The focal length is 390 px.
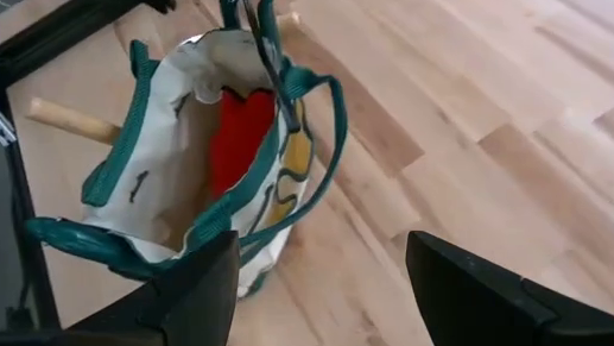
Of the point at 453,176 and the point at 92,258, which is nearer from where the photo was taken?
the point at 92,258

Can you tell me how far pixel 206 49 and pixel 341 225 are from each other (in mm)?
197

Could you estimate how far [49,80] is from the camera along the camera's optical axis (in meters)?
0.553

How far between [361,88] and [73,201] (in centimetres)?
36.6

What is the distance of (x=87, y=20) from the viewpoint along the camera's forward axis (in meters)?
0.566

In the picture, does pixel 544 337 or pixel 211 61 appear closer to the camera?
pixel 544 337

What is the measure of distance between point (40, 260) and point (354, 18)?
0.466 m

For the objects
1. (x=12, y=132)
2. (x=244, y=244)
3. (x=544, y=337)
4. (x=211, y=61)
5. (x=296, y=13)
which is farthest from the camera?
(x=12, y=132)

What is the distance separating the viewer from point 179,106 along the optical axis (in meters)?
0.324

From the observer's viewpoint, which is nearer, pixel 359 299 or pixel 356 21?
pixel 359 299

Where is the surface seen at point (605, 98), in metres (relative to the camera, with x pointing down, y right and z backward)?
(-0.070, 0.278, -0.365)

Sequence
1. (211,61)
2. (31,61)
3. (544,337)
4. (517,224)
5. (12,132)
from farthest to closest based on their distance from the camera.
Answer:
(31,61) → (12,132) → (517,224) → (211,61) → (544,337)

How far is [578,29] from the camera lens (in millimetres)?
401

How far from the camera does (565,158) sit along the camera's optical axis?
1.145 ft

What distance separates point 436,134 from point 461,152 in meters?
0.030

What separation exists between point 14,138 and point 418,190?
1.765 feet

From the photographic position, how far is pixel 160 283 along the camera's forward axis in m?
0.071

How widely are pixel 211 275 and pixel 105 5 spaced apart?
627 millimetres

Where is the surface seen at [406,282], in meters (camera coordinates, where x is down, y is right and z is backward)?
(0.095, 0.086, -0.333)

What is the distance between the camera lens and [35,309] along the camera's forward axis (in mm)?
391

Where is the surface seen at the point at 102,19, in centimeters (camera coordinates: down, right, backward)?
(-23.3, -31.0, -57.1)

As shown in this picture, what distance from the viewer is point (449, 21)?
17.34 inches

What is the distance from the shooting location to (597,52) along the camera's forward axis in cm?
38.6
